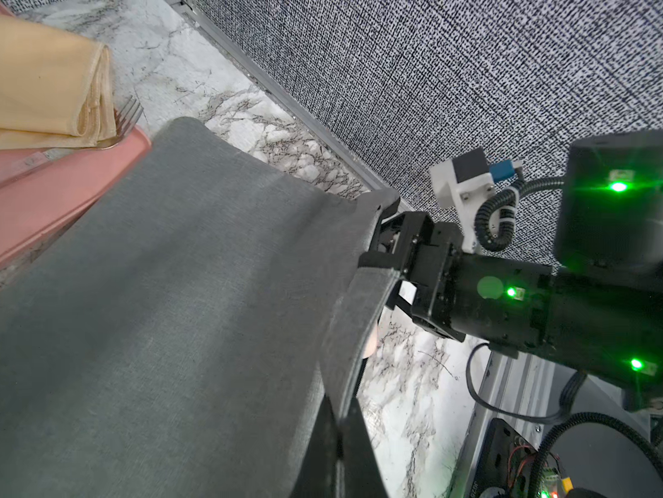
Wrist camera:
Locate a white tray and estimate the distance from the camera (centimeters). The camera can't see the white tray from here.
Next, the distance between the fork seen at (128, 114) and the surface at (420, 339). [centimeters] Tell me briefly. Estimated: 41.6 cm.
